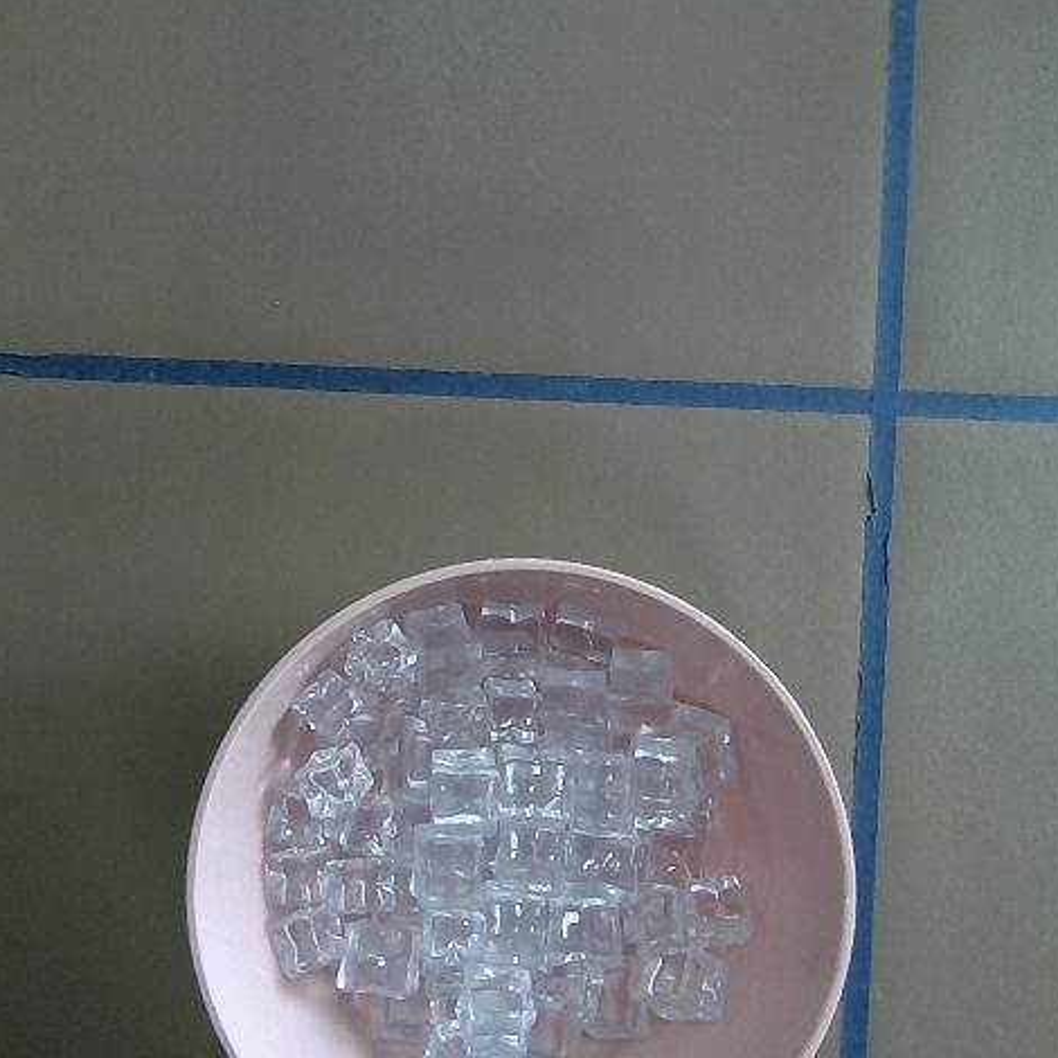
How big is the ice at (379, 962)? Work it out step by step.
Actual span ≈ 2.6 cm
Edges: (375, 993), (386, 917)
Span in pixels = √((386 - 375)² + (993 - 917)²) = 77 px
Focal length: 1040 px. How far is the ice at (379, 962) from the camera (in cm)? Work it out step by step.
Depth = focal length · actual span / span in pixels = 1040 · 2.6 / 77 = 35.1 cm
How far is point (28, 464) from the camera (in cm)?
41.2
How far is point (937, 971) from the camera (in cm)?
40.8
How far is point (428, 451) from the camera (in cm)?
41.1
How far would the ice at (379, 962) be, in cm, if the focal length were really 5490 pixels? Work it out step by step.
Depth = focal length · actual span / span in pixels = 5490 · 2.6 / 77 = 185.4 cm
